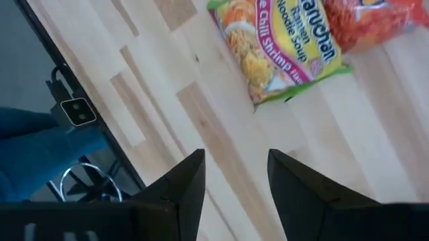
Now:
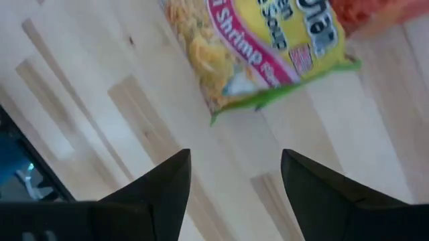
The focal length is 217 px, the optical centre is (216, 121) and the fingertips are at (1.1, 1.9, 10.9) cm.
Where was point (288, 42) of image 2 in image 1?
[307, 57]
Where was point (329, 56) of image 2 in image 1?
[332, 65]
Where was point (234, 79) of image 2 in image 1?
[272, 81]
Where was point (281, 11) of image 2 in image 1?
[303, 39]
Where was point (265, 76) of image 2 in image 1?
[292, 78]
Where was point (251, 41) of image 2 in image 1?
[284, 57]
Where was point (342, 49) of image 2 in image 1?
[340, 60]
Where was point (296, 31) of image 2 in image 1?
[312, 50]
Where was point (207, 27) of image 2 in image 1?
[256, 49]
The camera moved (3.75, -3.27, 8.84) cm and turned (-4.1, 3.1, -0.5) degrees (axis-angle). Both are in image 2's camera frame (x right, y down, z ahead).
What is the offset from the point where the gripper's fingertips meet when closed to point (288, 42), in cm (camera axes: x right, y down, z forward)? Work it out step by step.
Same point in image 1: (307, 57)
Lens distortion: small
Without the rotation = (307, 57) rotated by (4.1, -3.1, 0.5) degrees = (296, 42)
Shift in x = 296 − 288 = 8 px, too small to triangulate
Depth ≈ 12.8 cm
Right of the camera = (x − centre x) × depth ÷ focal length = (288 − 216) × 12.8 ÷ 217 = 4.2 cm
Down from the camera = (y − centre y) × depth ÷ focal length = (42 − 121) × 12.8 ÷ 217 = -4.7 cm
Offset = (right, down, depth) − fingertips = (4.2, -4.7, 12.8) − (1.1, 1.9, 10.9) = (3.1, -6.6, 1.9) cm
Would closing now pinch that exact spot? no
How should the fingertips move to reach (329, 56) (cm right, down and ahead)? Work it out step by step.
Same point in image 1: (332, 65)
Lens distortion: small
Without the rotation = (332, 65) rotated by (4.1, -3.1, 0.5) degrees = (320, 51)
Shift in x = 320 − 329 = -9 px, too small to triangulate
Depth ≈ 12.6 cm
Right of the camera = (x − centre x) × depth ÷ focal length = (329 − 216) × 12.6 ÷ 217 = 6.6 cm
Down from the camera = (y − centre y) × depth ÷ focal length = (56 − 121) × 12.6 ÷ 217 = -3.8 cm
Offset = (right, down, depth) − fingertips = (6.6, -3.8, 12.6) − (1.1, 1.9, 10.9) = (5.5, -5.7, 1.7) cm
Would closing now pinch that exact spot? no
